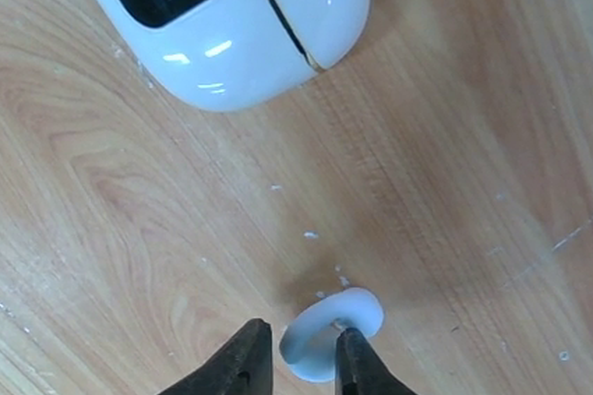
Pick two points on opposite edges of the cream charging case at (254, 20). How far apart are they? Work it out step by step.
True size ≈ 4.3 cm
Opposite edges: (110, 20), (364, 20)
Size in pixels = 364 - 110 = 254 px
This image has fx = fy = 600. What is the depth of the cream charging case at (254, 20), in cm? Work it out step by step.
Depth = focal length * true size / size in pixels = 600 * 4.3 / 254 = 10.2 cm
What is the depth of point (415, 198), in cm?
13.9
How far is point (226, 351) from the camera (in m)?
0.121
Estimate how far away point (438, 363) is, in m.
0.166
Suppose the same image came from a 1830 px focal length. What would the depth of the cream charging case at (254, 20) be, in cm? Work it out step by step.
Depth = focal length * true size / size in pixels = 1830 * 4.3 / 254 = 31.0 cm
